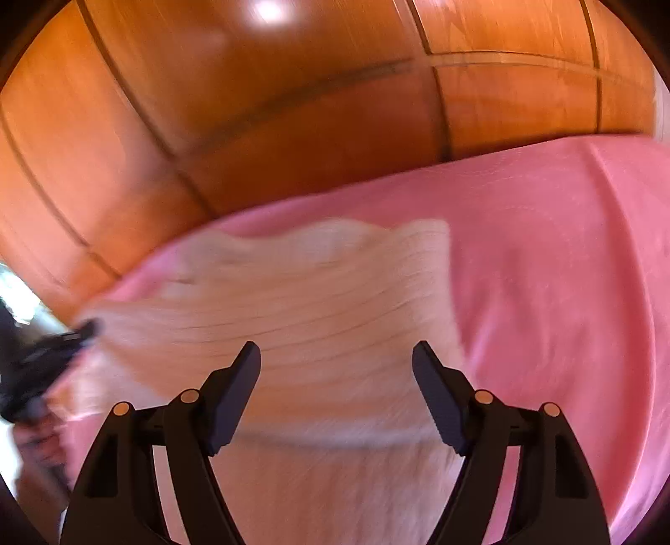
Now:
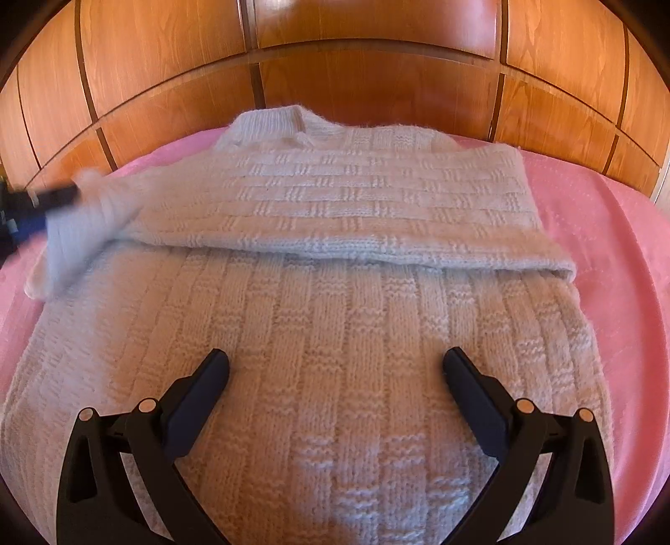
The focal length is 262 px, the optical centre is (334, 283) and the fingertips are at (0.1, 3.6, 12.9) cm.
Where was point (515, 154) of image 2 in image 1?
[430, 231]
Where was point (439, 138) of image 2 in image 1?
[349, 234]
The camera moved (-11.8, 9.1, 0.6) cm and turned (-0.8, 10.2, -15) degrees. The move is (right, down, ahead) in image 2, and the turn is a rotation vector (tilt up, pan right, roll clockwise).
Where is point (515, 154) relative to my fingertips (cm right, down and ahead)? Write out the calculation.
In image 1: (430, 231)
Lens distortion: too large to triangulate
Estimated depth ~ 17.2 cm
Right of the camera ~ 16.2 cm
Down from the camera ~ -11.6 cm
From the fingertips = (right, down, depth) - fingertips = (16.2, -11.6, 17.2) - (0.1, 3.6, 12.9) = (16.1, -15.2, 4.3) cm
Between the fingers? no
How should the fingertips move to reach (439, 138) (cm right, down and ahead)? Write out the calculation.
In image 1: (349, 234)
Lens distortion: too large to triangulate
Estimated depth ~ 21.0 cm
Right of the camera ~ 10.1 cm
Down from the camera ~ -14.0 cm
From the fingertips = (right, down, depth) - fingertips = (10.1, -14.0, 21.0) - (0.1, 3.6, 12.9) = (10.0, -17.6, 8.1) cm
Between the fingers? no
